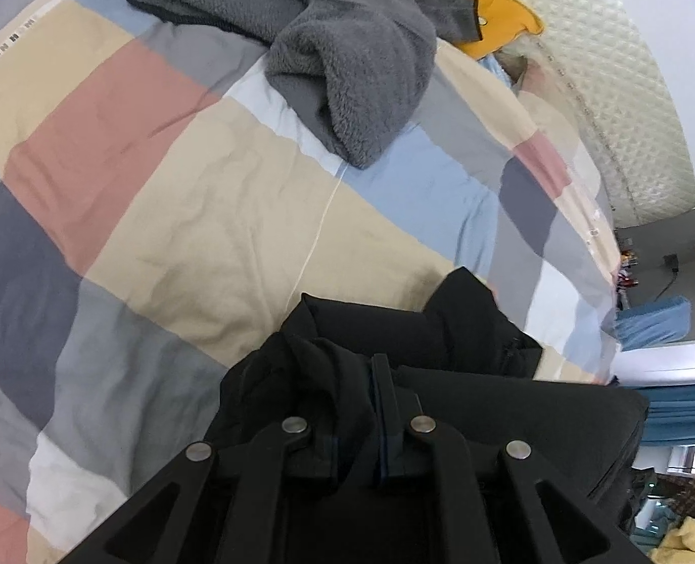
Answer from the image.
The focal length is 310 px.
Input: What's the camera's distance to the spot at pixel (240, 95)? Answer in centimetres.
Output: about 28.4 centimetres
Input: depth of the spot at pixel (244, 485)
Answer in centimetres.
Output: about 5.1 centimetres
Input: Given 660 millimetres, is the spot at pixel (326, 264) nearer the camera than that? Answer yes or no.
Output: yes
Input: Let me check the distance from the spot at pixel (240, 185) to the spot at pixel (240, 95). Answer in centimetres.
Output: about 11.6 centimetres
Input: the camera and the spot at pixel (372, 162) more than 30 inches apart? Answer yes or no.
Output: no
